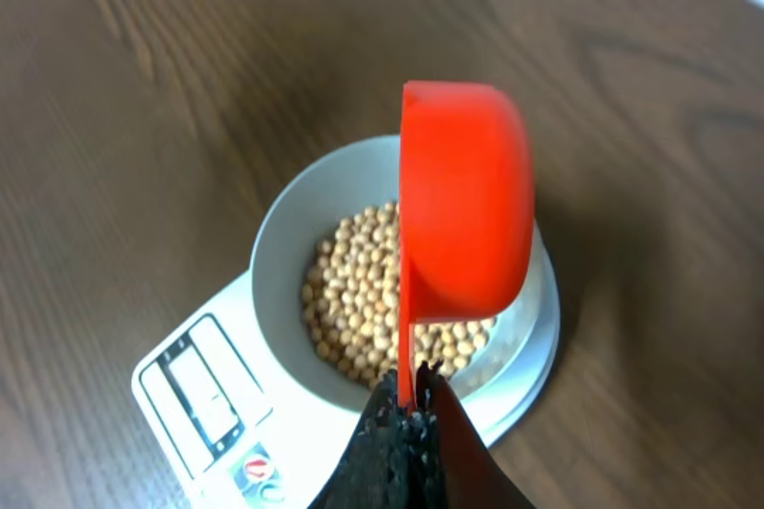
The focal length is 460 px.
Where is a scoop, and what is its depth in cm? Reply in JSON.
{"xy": [467, 191], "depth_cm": 9.3}
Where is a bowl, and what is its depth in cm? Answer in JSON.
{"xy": [348, 183], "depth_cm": 22.0}
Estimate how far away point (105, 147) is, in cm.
33.6
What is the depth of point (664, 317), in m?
0.248
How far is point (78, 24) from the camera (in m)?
0.386
